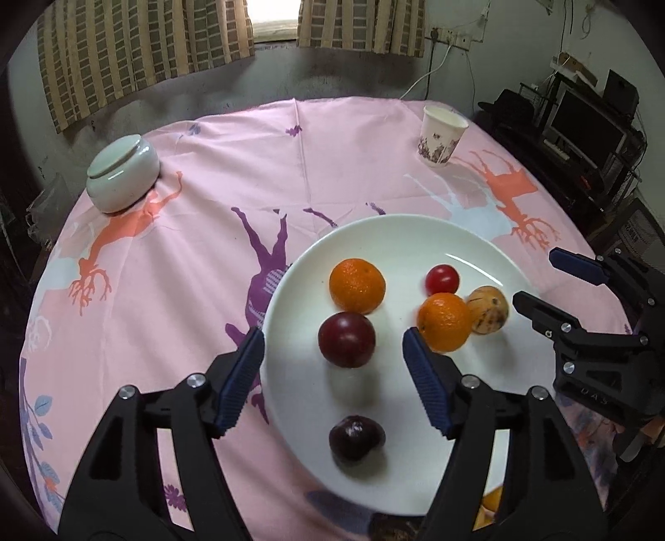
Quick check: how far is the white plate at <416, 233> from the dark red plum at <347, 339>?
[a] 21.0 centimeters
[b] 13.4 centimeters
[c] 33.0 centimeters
[b]
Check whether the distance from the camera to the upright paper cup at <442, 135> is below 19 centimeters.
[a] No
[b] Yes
[a]
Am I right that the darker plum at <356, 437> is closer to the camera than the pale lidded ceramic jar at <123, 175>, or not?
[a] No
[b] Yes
[b]
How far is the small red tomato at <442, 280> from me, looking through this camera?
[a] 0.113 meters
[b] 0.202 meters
[b]
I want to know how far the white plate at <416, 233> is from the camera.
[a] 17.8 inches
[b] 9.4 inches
[b]
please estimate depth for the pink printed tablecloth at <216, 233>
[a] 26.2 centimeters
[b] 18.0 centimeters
[a]
